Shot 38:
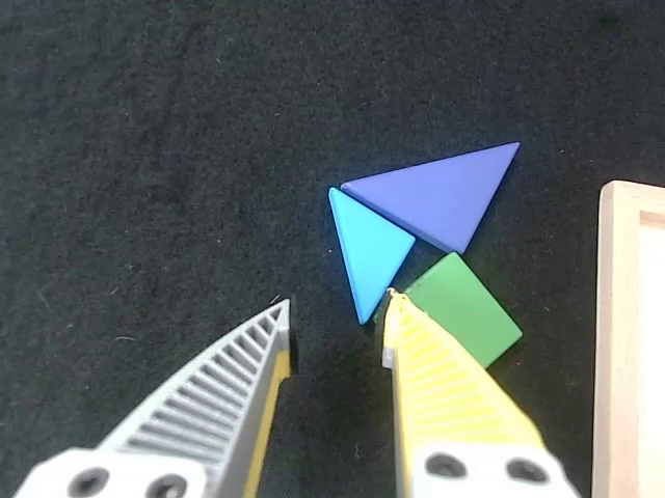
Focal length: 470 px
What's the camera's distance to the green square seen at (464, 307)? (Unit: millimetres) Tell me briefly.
154 mm, roughly.

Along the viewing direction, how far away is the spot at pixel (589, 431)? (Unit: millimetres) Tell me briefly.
Estimated at 155 mm.

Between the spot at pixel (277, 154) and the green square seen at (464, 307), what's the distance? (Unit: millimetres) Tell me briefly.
Just about 84 mm.

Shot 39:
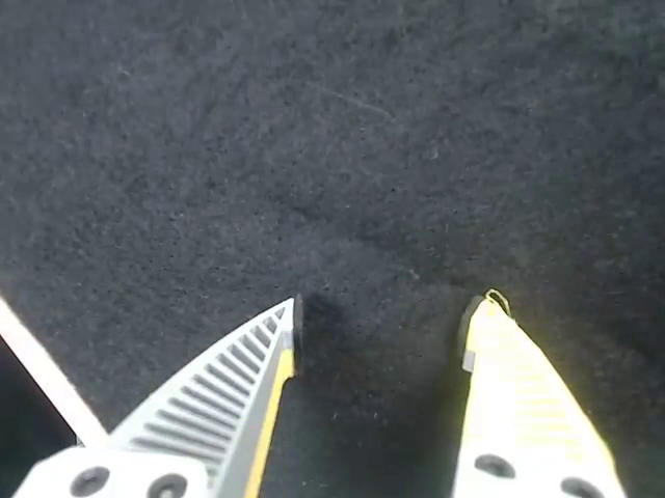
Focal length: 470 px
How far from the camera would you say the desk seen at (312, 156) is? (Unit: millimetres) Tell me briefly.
Depth: 118 mm.

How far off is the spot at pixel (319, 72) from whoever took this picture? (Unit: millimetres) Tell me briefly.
Maybe 114 mm.

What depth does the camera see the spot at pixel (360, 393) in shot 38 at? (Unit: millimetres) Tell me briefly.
Somewhere near 154 mm.

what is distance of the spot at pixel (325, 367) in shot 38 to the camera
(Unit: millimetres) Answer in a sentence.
It's roughly 155 mm from the lens.

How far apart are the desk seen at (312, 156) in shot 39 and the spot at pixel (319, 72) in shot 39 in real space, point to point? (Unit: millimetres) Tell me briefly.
roughly 20 mm

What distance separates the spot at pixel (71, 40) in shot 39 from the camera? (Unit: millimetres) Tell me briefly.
Around 123 mm.

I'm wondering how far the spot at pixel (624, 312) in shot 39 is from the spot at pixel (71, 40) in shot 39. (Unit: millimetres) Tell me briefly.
Estimated: 155 mm.

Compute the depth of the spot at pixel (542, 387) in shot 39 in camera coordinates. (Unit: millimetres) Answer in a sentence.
It's about 89 mm away.

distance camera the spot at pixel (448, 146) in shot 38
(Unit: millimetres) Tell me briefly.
About 175 mm.

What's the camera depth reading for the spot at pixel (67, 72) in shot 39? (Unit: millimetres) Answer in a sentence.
The spot at pixel (67, 72) in shot 39 sits about 125 mm away.

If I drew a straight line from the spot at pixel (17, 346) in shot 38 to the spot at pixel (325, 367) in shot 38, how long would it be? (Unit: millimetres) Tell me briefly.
100 mm

